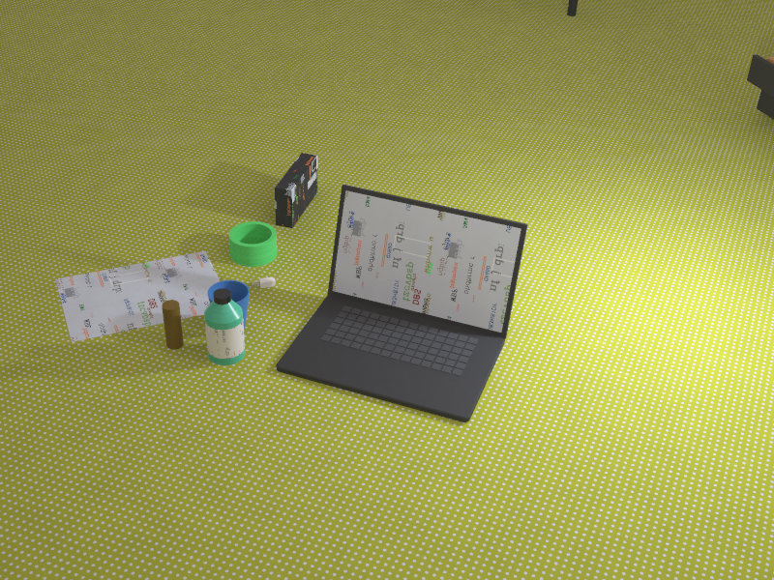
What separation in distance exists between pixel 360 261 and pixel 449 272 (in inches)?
6.80

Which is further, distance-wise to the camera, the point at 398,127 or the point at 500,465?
the point at 398,127

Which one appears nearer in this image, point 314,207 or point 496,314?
point 496,314

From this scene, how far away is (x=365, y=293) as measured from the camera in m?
1.911

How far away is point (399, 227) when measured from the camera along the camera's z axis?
1.856m

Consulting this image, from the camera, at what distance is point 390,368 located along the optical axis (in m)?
1.763

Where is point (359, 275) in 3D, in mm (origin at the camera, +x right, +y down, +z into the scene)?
(-52, -28, 1905)

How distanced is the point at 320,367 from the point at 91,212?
0.732m

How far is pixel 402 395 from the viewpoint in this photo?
170.6 centimetres

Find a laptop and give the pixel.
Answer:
(412,304)

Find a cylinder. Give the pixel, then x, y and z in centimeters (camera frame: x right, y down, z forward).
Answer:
(172, 324), at (-37.5, 6.0, 177.3)

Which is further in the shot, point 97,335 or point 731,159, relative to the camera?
point 731,159

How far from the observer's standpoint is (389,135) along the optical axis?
2515 millimetres

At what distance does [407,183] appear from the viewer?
232.3 cm

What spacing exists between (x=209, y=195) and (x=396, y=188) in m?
0.418

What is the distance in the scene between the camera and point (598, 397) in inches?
68.35

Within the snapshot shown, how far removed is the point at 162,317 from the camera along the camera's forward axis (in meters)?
1.880

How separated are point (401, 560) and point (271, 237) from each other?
80.7 centimetres

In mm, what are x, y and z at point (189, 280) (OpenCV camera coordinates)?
(-386, -18, 1979)
